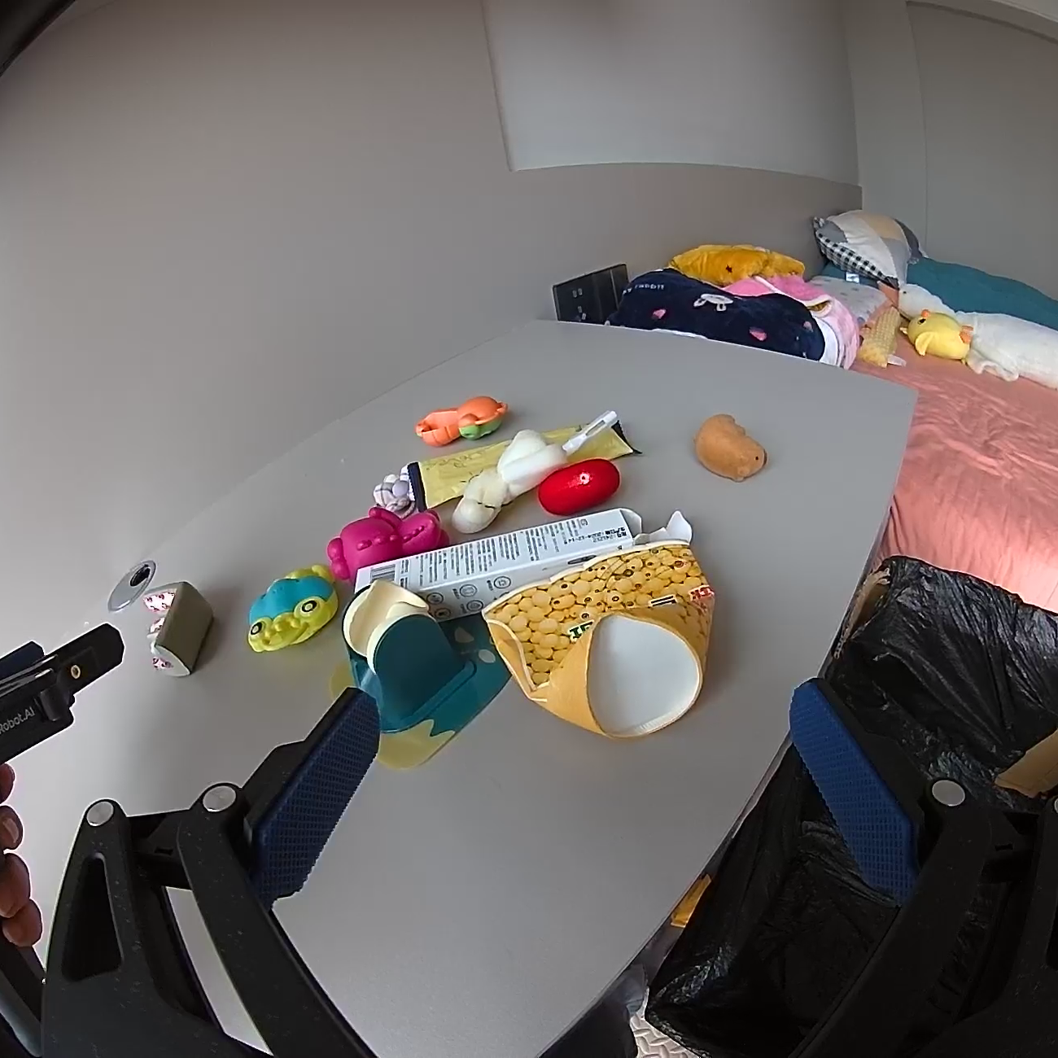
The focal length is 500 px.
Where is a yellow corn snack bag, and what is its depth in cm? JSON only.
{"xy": [607, 644], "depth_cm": 16.7}
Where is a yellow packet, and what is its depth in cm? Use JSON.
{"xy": [440, 479], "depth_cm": 30.4}
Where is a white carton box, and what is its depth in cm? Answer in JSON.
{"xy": [462, 578], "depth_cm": 22.6}
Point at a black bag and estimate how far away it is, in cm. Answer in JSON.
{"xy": [969, 674], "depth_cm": 32.5}
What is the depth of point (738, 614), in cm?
22.3
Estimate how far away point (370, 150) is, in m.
0.354
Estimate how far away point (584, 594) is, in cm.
21.9
